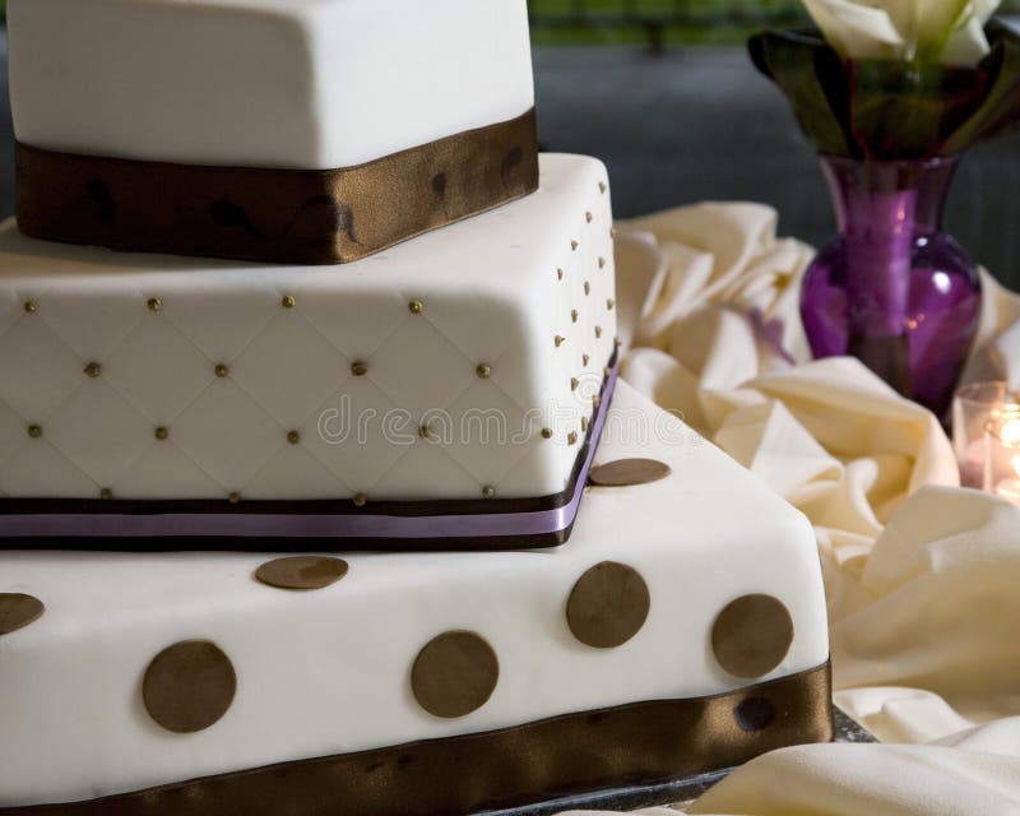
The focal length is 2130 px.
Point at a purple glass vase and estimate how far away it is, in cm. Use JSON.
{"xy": [893, 279], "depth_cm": 113.5}
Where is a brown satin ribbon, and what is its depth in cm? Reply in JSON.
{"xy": [273, 198], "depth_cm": 78.8}
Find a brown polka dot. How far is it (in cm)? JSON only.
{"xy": [189, 686], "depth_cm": 76.5}
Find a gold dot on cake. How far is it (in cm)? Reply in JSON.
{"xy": [302, 573], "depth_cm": 78.1}
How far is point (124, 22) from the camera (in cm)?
78.3
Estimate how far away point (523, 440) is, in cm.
78.9
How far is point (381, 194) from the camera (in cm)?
80.5
